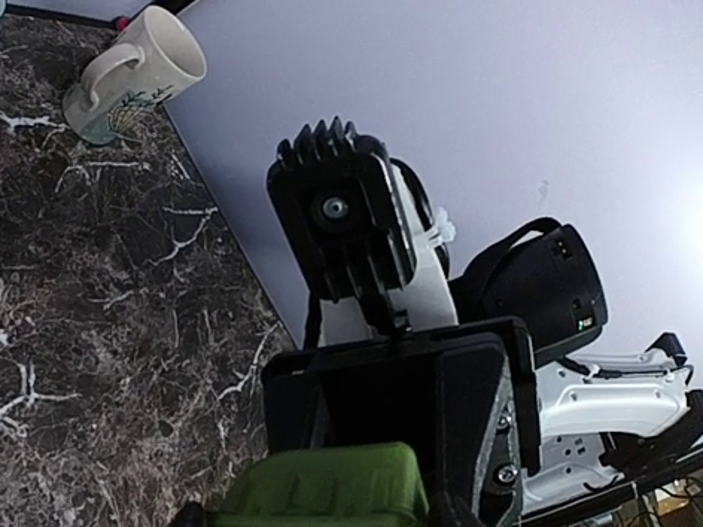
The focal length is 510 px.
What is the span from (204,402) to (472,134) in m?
0.464

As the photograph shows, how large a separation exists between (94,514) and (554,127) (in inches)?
25.86

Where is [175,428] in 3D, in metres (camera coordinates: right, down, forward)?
(-0.157, 0.149, 0.426)

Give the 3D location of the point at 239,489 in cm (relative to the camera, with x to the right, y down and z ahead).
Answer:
(-2.1, 4.4, 9.1)

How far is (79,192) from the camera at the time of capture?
0.438 m

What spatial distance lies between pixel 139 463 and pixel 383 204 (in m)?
0.341

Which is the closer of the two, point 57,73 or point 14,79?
point 14,79

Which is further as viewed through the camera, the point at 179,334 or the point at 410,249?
the point at 179,334

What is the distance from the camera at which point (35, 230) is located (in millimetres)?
371

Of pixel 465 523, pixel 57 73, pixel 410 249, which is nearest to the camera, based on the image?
pixel 465 523

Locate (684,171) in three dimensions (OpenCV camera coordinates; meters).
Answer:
(0.455, -0.120, 0.589)

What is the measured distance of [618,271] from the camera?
2.111 feet

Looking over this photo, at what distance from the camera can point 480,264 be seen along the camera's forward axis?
256 mm

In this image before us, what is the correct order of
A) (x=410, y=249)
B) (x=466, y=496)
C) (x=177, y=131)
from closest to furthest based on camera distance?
1. (x=466, y=496)
2. (x=410, y=249)
3. (x=177, y=131)

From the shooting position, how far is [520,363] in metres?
0.174

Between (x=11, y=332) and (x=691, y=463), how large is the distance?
924mm

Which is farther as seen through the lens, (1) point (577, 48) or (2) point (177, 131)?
(2) point (177, 131)

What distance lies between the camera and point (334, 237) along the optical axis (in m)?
0.153

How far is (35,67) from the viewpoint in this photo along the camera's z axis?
43.5cm

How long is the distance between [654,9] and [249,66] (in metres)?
0.579

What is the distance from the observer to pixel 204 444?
1.480 feet

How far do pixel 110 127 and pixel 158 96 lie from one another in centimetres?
6.7

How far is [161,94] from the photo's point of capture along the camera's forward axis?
0.449 metres
